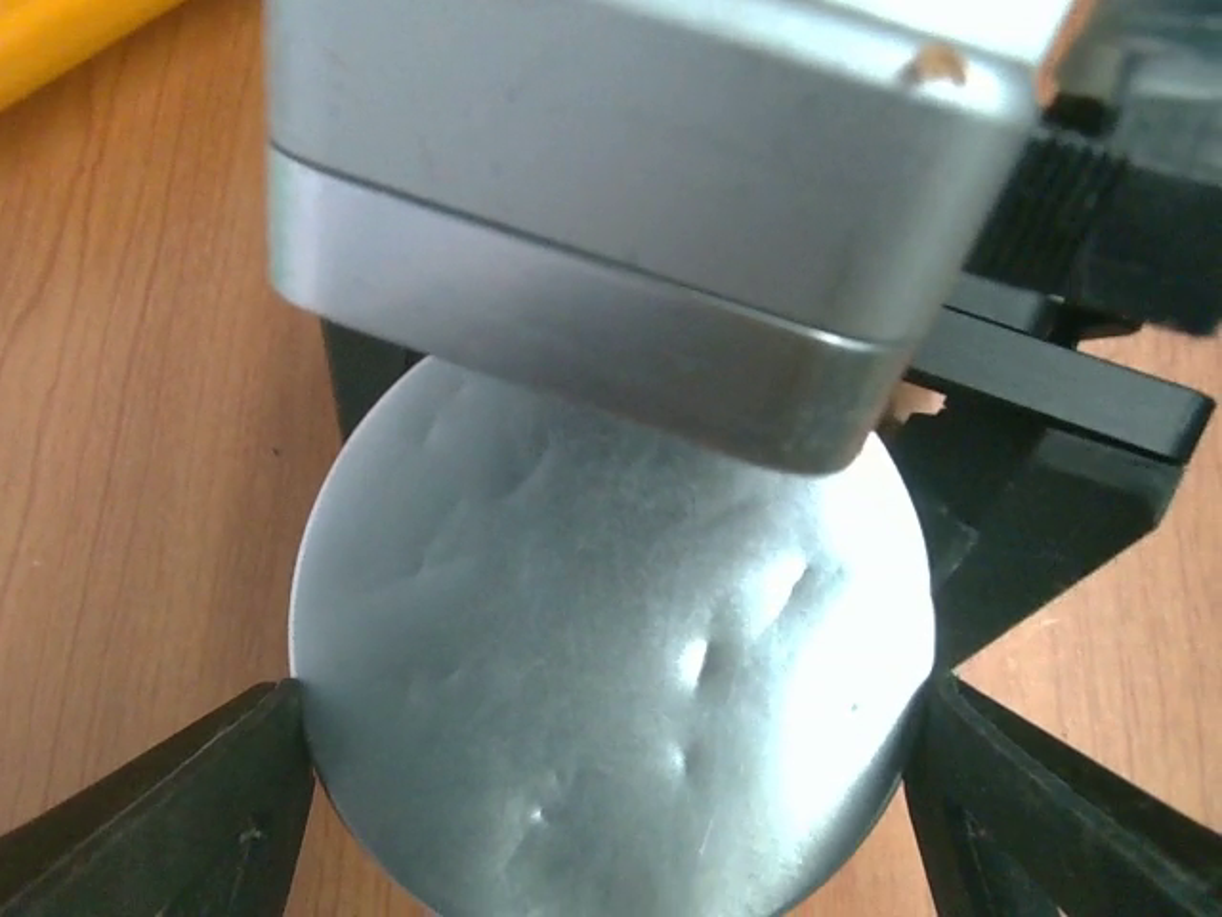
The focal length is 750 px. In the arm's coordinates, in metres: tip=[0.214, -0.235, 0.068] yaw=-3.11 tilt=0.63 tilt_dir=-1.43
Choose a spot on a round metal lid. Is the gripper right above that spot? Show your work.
Round metal lid: pixel (611, 631)
Spot straight below the gripper: (609, 731)
Offset right in the picture ~ 0.000 m
Offset up in the picture ~ 0.013 m
Picture right, in the arm's axes = (cos(yaw), sin(yaw)) = (cos(-3.11), sin(-3.11)) = (-1.000, -0.032)
Picture up, in the arm's axes = (-sin(yaw), cos(yaw)) = (0.032, -1.000)
Move = offset right * picture right + offset up * picture up = 0.000 * (-1.000, -0.032) + 0.013 * (0.032, -1.000) = (0.000, -0.013) m
Goal = tip + move = (0.214, -0.235) + (0.000, -0.013) = (0.214, -0.248) m
Length of the move = sqrt(0.000**2 + (-0.013)**2) = 0.013 m
Lined up (within 0.02 m)? 0.013 < 0.02, so yes
